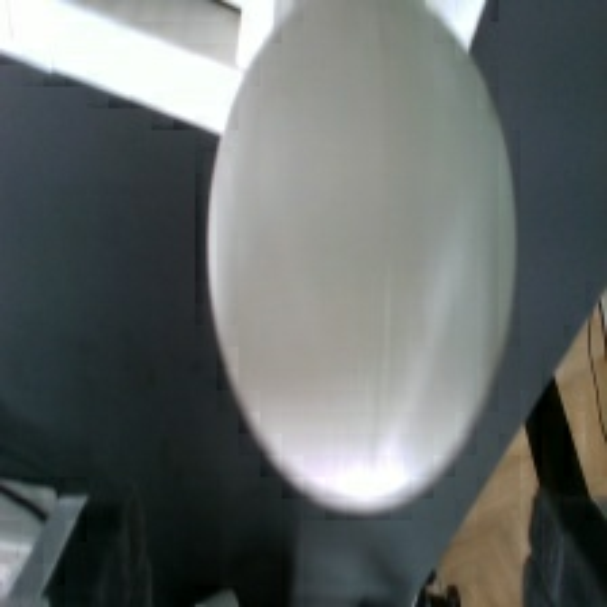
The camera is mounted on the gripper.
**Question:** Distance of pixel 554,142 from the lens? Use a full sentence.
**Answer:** The depth of pixel 554,142 is 9.3 inches.

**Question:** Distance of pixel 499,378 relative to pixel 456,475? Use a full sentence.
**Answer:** The distance separating pixel 456,475 and pixel 499,378 is roughly 3.1 inches.

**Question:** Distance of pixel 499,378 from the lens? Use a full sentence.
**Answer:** Pixel 499,378 has a depth from the camera of 12.6 inches.

